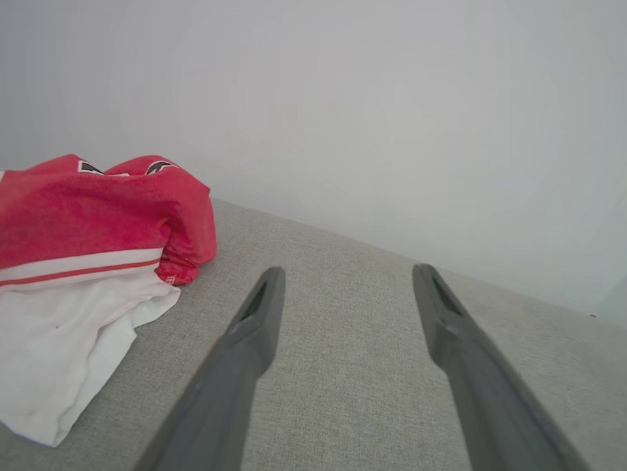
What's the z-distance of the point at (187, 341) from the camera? About 25.1cm.
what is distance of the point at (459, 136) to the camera It's about 51.2cm away.
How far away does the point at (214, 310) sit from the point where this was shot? Somewhere near 28.0cm.
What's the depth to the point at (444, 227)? About 59.7cm.
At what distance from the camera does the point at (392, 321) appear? 31.1cm from the camera.
